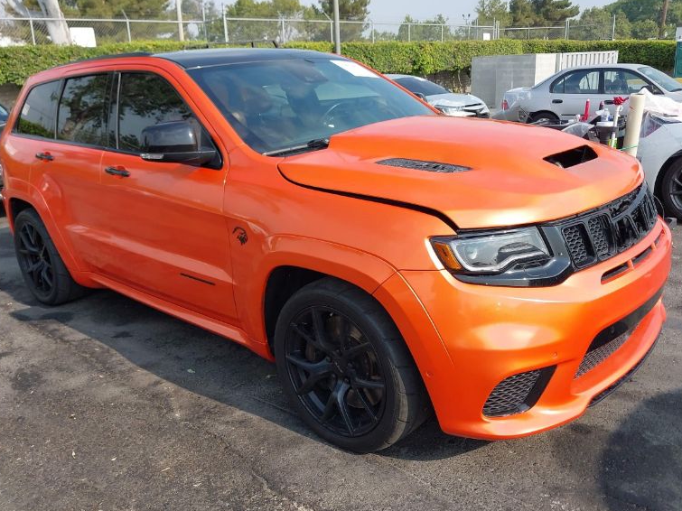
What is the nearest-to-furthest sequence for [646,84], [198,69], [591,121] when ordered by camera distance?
[198,69], [591,121], [646,84]

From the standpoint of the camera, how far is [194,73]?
3441 mm

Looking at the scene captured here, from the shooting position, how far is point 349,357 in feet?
8.80

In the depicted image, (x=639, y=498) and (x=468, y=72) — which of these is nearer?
(x=639, y=498)

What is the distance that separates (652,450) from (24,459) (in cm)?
290

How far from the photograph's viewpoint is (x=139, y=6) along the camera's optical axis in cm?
4676

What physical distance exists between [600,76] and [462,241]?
1066 cm

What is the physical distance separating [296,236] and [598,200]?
1249 mm

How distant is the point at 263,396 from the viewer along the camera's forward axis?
3.42 meters

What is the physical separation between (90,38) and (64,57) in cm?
337

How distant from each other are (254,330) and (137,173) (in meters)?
1.19

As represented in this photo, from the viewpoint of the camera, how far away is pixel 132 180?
141 inches

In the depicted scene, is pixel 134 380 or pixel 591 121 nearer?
pixel 134 380

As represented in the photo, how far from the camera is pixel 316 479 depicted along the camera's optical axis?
8.87 ft

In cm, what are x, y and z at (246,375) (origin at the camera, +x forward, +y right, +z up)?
(370, -56, -71)

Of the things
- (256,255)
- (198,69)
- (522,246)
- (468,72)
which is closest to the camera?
(522,246)

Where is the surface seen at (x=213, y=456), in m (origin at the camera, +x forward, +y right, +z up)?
(2.92, -0.59, -0.94)

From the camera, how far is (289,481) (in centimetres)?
271

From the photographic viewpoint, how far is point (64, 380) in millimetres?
3772

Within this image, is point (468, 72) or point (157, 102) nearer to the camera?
point (157, 102)

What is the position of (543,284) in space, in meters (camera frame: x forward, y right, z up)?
(2.31, 0.75, -0.11)

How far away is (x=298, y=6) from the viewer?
70.2m

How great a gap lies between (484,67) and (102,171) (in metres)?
19.7
